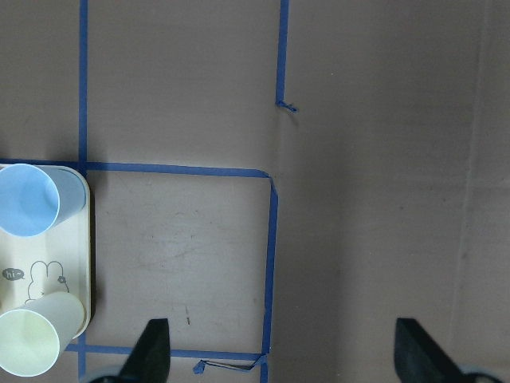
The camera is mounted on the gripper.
Moving straight along its axis, the tool tip reaches the level of the white plastic cup located at (37, 330) after 0.283 metres.
The gripper is lined up with the white plastic cup located at (37, 330) once it moves 0.285 metres to the left and 0.144 metres down.
